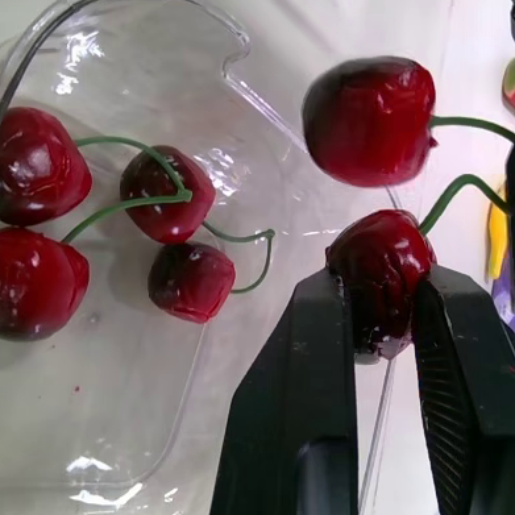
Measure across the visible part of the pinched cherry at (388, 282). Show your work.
Physical span ~ 2.4 cm
Opposite edges: (365, 218), (409, 341)
Apparent span = sqrt((409 - 365)**2 + (341 - 218)**2) = 131 px
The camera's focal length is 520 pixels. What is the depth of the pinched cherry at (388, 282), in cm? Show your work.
Distance from the camera = focal length * physical span / apparent span = 520 * 2.4 / 131 = 9.5 cm
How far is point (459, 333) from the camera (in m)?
0.072
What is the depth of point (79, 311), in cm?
16.6
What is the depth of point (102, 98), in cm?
17.2
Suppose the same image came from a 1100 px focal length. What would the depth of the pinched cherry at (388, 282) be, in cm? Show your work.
Distance from the camera = focal length * physical span / apparent span = 1100 * 2.4 / 131 = 20.2 cm
